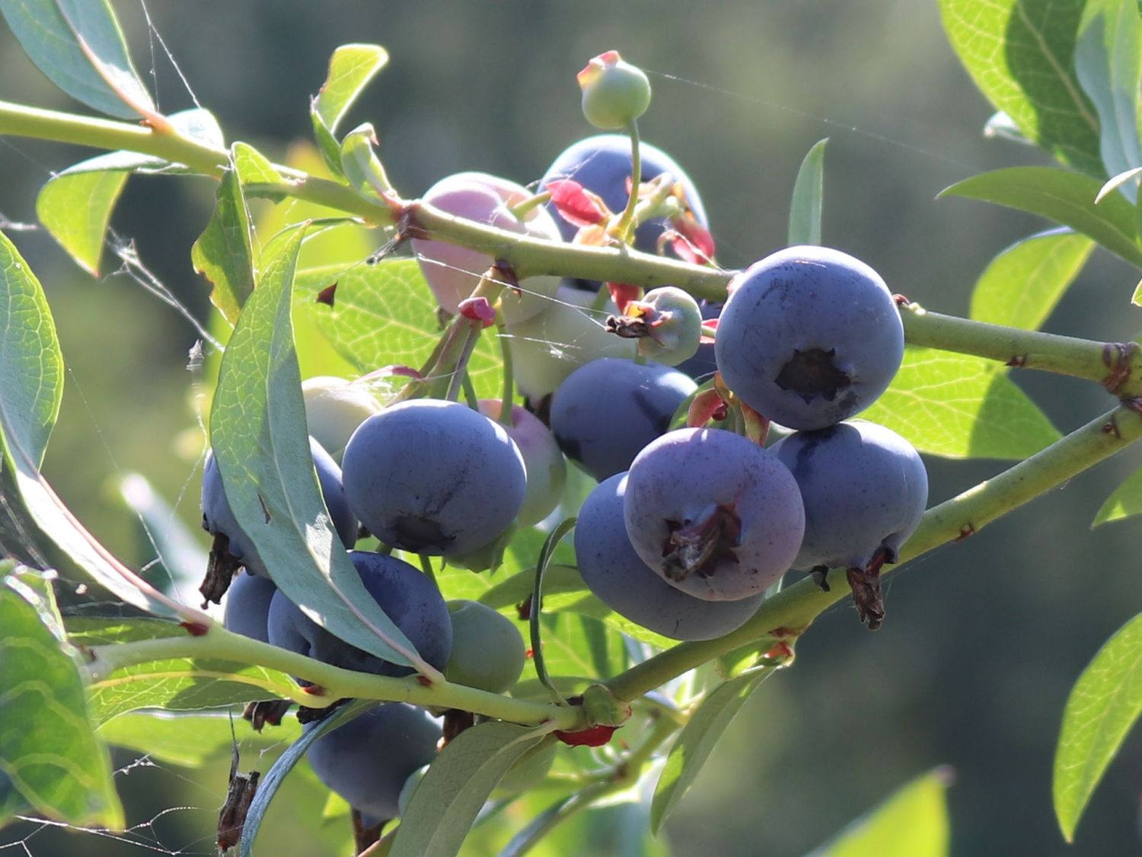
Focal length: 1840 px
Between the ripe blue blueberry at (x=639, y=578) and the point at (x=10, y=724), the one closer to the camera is the point at (x=10, y=724).
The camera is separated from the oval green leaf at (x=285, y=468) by 14.8 cm.
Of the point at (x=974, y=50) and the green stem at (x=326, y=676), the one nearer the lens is the green stem at (x=326, y=676).
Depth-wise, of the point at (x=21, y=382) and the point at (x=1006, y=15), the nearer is the point at (x=21, y=382).
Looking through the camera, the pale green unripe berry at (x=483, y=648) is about 16.2 cm away.
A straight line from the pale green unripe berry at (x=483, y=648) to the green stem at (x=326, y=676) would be 2.1 cm long.
